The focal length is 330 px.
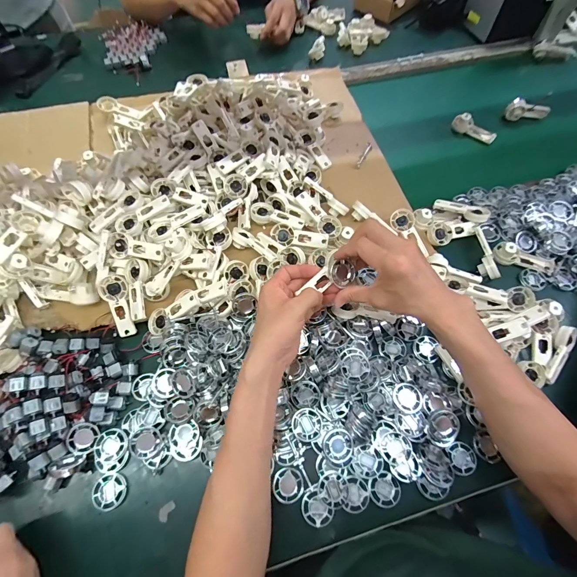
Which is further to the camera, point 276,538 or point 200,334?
point 200,334

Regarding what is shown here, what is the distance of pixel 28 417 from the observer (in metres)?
0.409

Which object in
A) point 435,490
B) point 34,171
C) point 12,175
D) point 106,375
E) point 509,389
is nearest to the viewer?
point 509,389

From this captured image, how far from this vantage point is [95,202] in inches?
21.06

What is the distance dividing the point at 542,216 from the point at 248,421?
615mm

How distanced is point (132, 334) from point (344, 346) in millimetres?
323

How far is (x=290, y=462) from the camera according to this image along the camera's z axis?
0.427 meters

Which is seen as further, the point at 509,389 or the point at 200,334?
the point at 200,334

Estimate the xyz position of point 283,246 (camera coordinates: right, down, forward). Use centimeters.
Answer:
(-0.7, -6.7, 52.0)

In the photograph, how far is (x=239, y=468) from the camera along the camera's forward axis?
351mm

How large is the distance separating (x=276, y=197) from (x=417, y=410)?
39.7 centimetres

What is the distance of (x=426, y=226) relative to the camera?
1.890 ft

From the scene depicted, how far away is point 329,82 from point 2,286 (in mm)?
768

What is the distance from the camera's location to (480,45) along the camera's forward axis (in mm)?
843

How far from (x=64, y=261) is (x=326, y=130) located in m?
0.547

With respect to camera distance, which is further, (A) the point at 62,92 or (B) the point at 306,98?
(A) the point at 62,92

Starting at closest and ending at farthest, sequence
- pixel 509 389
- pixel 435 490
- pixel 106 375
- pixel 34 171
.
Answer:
pixel 509 389 < pixel 435 490 < pixel 106 375 < pixel 34 171

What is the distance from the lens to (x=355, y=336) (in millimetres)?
475

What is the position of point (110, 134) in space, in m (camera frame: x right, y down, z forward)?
(-0.368, -0.318, 0.672)

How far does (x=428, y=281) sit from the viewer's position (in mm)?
374

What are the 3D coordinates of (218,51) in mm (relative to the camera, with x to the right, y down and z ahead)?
(-219, -743, 1021)

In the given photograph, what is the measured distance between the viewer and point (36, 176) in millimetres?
626

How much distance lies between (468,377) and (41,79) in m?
1.096
